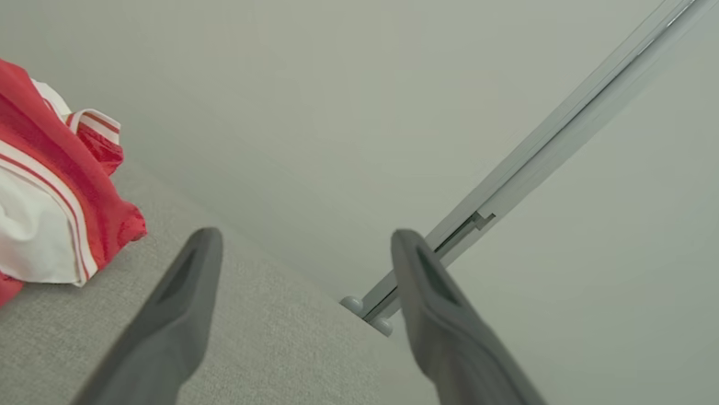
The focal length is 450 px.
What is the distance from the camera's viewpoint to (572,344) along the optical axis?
824 mm

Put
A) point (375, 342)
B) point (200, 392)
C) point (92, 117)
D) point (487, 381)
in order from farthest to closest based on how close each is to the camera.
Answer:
point (375, 342)
point (92, 117)
point (200, 392)
point (487, 381)

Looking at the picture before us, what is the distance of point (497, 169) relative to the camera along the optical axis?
710mm

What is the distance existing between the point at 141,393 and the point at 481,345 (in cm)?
5.4

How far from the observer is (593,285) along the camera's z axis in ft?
2.561

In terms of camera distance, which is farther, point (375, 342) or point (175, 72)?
point (175, 72)

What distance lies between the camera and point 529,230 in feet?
2.445

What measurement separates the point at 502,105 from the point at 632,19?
19.8cm

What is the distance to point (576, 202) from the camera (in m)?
0.728

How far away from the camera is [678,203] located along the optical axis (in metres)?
0.727

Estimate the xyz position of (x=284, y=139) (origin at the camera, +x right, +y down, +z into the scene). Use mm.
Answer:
(-114, -96, 688)

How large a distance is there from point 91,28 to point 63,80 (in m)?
0.093

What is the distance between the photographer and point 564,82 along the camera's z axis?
66.3 cm

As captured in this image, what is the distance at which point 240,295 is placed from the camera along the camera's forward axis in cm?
35.8

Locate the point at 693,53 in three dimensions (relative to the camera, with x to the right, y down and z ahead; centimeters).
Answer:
(46.0, -20.5, 64.8)

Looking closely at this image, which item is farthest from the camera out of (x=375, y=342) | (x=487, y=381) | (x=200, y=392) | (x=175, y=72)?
(x=175, y=72)

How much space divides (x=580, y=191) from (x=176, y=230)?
60.8cm

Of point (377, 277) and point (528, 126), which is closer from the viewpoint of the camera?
point (528, 126)

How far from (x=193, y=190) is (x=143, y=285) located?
1.465 feet

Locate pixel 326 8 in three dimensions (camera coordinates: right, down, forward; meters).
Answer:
(-0.044, -0.267, 0.623)

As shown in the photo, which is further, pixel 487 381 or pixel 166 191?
pixel 166 191

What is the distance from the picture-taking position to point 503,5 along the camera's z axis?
627mm

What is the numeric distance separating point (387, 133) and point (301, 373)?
432 mm
